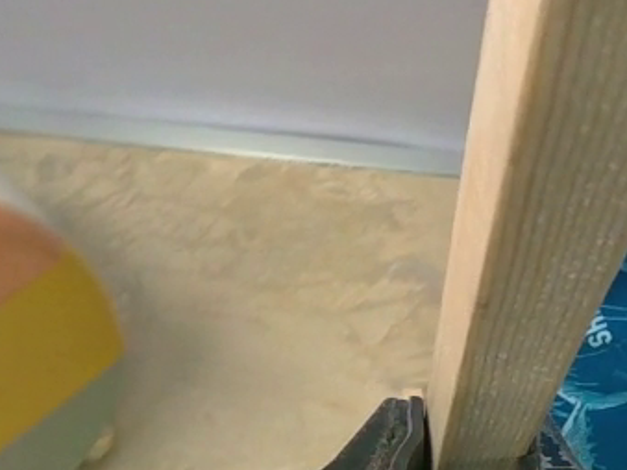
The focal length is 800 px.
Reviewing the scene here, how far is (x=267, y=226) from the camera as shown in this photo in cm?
53.8

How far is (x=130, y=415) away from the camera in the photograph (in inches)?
18.45

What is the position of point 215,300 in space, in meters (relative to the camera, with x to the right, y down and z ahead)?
(-0.056, 0.040, 0.508)

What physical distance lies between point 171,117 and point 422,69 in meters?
0.183

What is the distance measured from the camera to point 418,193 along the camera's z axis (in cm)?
54.7

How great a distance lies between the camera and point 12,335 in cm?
32.1

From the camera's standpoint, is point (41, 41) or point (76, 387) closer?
point (76, 387)

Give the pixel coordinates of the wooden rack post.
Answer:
(587, 111)

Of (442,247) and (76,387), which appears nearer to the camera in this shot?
(76,387)

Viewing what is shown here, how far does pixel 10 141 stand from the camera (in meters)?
0.588

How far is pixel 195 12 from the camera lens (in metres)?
0.518

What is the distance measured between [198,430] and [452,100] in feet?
0.855

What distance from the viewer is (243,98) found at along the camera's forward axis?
57.3cm

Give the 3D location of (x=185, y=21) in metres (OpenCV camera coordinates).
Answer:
(-0.073, -0.129, 0.526)

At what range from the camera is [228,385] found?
475 millimetres

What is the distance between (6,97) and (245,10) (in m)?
0.200

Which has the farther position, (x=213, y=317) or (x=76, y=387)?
(x=213, y=317)

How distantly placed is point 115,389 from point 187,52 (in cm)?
24.1
